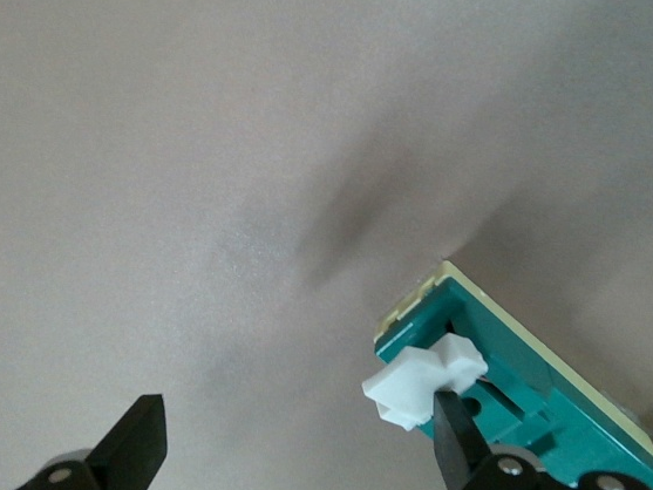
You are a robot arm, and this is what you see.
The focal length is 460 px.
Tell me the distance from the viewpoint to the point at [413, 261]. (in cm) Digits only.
19.1
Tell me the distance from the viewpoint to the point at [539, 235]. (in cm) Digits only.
17.7
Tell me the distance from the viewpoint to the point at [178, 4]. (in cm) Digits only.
17.5
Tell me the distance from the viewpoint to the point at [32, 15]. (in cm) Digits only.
18.9
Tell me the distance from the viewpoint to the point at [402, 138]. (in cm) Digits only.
17.5
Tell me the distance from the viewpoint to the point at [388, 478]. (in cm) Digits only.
23.5
